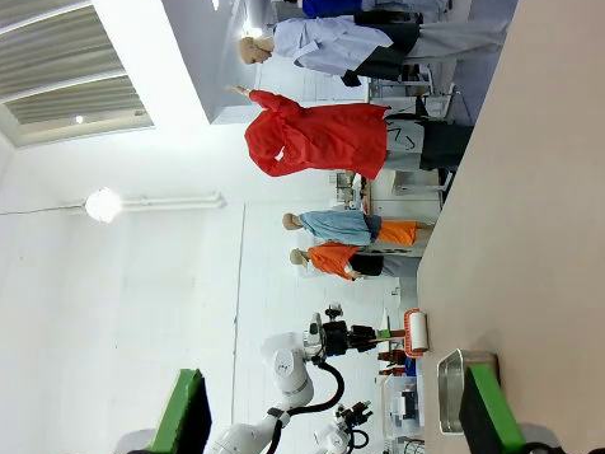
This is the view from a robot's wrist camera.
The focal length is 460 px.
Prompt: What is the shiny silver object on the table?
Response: It is a metal tray.

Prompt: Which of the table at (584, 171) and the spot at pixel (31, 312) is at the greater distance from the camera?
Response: the spot at pixel (31, 312)

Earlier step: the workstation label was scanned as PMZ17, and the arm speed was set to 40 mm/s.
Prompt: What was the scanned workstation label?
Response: The scanned workstation label was PMZ17.

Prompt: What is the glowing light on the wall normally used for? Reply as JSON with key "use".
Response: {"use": "lighting up the room"}

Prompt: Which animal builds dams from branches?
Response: The beaver

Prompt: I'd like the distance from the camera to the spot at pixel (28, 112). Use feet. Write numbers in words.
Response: fifteen feet

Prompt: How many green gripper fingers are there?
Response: There are two green gripper fingers.

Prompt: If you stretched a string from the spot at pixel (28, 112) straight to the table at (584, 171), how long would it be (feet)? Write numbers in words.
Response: nineteen feet

